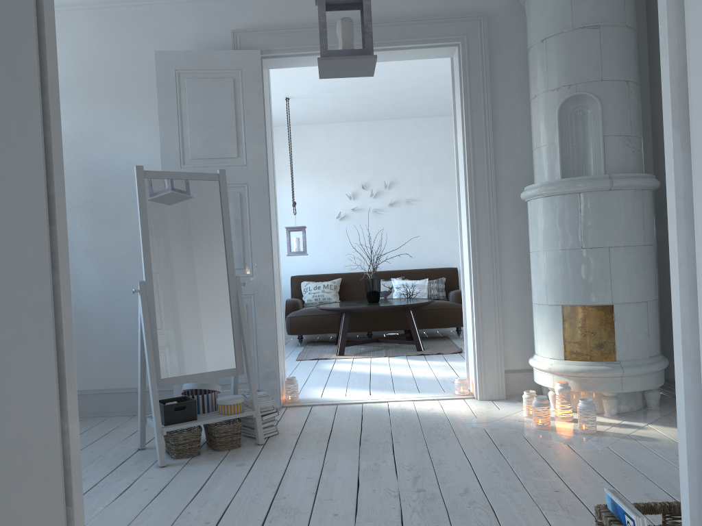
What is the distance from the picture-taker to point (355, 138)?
798 centimetres

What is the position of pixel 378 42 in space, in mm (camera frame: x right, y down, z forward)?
(175, -1505, 3938)

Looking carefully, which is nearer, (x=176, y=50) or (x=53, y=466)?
(x=53, y=466)

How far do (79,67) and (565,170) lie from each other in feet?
10.5

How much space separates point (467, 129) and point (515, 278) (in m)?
1.02

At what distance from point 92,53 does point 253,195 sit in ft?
4.82

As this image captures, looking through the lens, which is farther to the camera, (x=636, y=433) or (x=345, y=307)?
(x=345, y=307)

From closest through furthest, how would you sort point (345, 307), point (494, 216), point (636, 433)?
point (636, 433)
point (494, 216)
point (345, 307)

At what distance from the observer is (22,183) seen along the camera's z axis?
1.15 metres

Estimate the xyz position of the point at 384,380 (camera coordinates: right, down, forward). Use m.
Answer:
(0.27, 0.84, 4.81)

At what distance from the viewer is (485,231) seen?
3934mm

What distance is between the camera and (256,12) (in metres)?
4.02

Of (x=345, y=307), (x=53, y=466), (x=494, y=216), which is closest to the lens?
(x=53, y=466)

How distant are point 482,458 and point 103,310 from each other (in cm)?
268

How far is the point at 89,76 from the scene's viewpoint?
406 centimetres

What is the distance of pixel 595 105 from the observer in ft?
11.3

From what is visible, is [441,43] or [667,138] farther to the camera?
[441,43]

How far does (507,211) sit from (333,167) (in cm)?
432

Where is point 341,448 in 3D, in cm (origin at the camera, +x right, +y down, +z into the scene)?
(-5, 88, 306)

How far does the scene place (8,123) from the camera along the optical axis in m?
1.11

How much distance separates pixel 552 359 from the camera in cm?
354

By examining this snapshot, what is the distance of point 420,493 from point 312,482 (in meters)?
0.48

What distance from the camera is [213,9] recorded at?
403 centimetres
